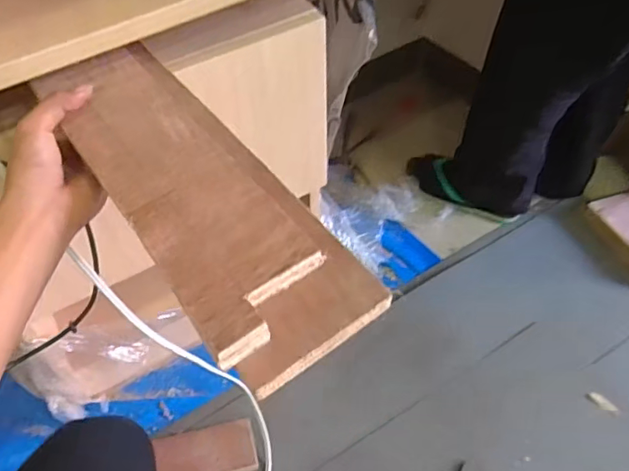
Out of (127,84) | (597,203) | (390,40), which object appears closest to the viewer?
(127,84)

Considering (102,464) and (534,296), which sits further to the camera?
(534,296)

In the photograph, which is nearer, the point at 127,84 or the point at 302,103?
the point at 127,84

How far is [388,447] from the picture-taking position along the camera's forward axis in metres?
0.82

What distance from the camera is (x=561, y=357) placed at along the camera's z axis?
89.7 cm

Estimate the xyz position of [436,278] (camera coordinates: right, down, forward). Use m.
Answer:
(0.231, 0.082, 1.014)

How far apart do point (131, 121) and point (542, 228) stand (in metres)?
0.87

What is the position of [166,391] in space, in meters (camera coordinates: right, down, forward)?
(-0.258, 0.271, 0.889)

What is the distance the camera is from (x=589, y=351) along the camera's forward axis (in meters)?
0.90

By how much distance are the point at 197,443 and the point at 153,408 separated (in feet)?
0.33

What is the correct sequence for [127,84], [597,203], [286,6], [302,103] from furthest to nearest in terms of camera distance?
[597,203] > [302,103] > [286,6] > [127,84]

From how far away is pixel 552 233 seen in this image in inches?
41.97

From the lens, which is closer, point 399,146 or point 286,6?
point 286,6

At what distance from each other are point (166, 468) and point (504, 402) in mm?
553

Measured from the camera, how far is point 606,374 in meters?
0.88

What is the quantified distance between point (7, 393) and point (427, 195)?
0.89 m

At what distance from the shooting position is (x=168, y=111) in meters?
0.47

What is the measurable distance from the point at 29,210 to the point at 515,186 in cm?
89.2

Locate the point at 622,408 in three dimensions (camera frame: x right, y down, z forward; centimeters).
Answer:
(47.9, 27.0, 84.0)

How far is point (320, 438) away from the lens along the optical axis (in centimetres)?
82.6

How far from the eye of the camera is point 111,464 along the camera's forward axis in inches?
19.82

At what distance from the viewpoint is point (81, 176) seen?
0.45 metres

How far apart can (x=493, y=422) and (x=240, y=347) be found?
2.152 feet
